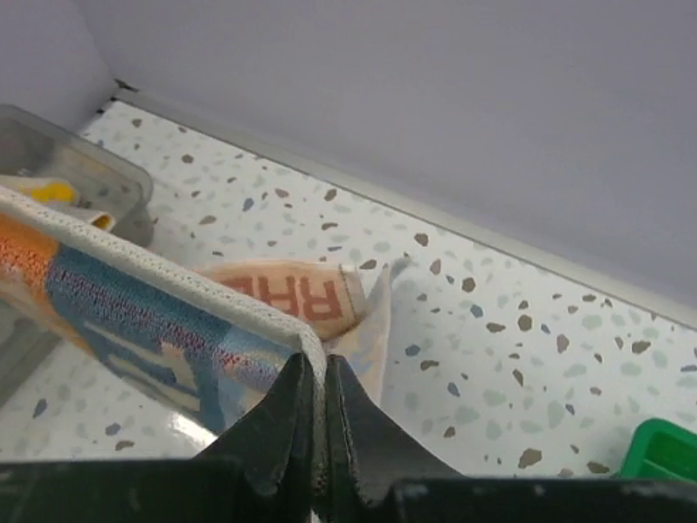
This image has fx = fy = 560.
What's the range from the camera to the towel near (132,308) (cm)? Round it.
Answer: It's roughly 15 cm from the lens.
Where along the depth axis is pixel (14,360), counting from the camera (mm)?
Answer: Maybe 562 mm.
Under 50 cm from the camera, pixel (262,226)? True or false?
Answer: False
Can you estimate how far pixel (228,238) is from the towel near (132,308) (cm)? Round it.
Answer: roughly 53 cm
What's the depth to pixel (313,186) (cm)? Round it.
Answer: Approximately 70 cm.
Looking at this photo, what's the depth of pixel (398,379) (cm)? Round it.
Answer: I'd estimate 55 cm.
